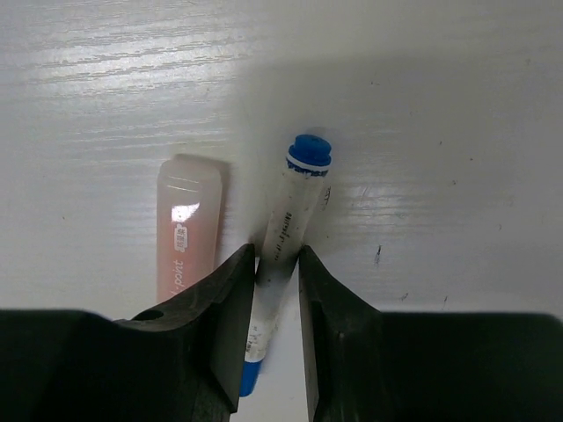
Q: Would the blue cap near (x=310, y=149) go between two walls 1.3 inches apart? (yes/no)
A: Yes.
